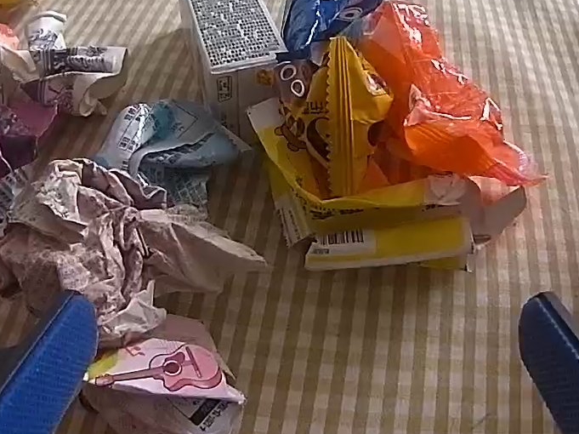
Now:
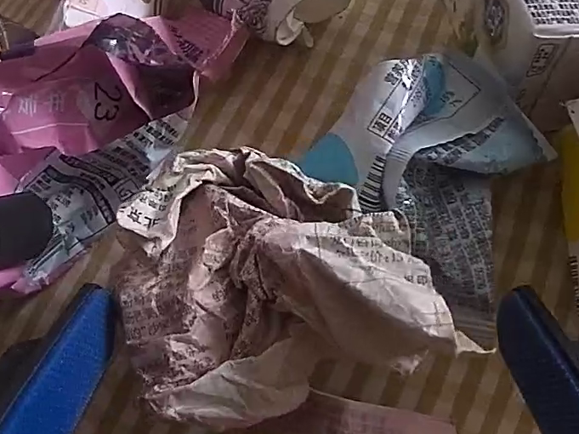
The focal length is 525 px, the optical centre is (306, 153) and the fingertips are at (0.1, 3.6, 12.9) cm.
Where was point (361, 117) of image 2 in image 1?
[112, 142]
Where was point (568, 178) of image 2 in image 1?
[263, 161]
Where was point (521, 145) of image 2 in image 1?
[224, 146]
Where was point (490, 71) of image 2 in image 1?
[203, 106]
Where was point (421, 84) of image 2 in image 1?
[150, 118]
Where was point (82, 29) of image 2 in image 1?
out of view
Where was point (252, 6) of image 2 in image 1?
[62, 94]
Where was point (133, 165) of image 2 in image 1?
[2, 199]
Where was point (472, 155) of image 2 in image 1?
[188, 156]
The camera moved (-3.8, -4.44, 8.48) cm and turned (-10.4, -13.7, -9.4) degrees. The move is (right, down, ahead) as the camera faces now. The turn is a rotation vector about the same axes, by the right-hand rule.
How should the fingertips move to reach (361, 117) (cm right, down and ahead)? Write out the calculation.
In image 1: (112, 142)
Lens distortion: too large to triangulate
Depth by eye ≈ 13.5 cm
Right of the camera = (x - centre x) × depth / focal length = (361 - 306) × 13.5 / 525 = 1.4 cm
Down from the camera = (y - centre y) × depth / focal length = (117 - 153) × 13.5 / 525 = -0.9 cm
From the fingertips = (right, down, depth) - fingertips = (1.4, -0.9, 13.5) - (0.1, 3.6, 12.9) = (1.3, -4.5, 0.6) cm
Would the fingertips close on that exact spot? no
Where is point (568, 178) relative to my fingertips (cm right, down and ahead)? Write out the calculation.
In image 1: (263, 161)
Lens distortion: too large to triangulate
Depth by eye ≈ 14.5 cm
Right of the camera ≈ 7.9 cm
Down from the camera ≈ 0.7 cm
From the fingertips = (right, down, depth) - fingertips = (7.9, 0.7, 14.5) - (0.1, 3.6, 12.9) = (7.8, -2.9, 1.6) cm
Would the fingertips close on that exact spot? no
